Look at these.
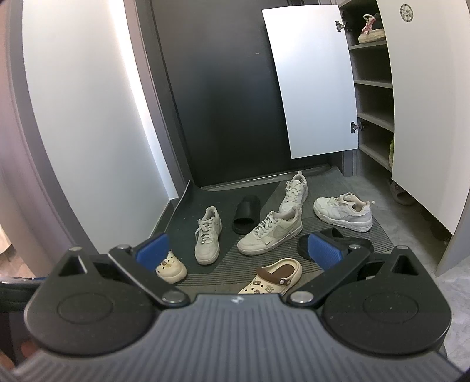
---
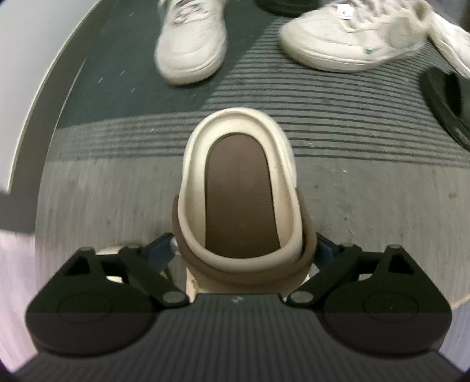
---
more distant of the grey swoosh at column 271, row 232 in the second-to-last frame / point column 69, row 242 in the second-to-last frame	The grey swoosh at column 271, row 232 in the second-to-last frame.
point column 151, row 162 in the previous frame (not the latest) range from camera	1.103 metres.
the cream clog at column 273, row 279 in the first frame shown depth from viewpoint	0.595 metres.
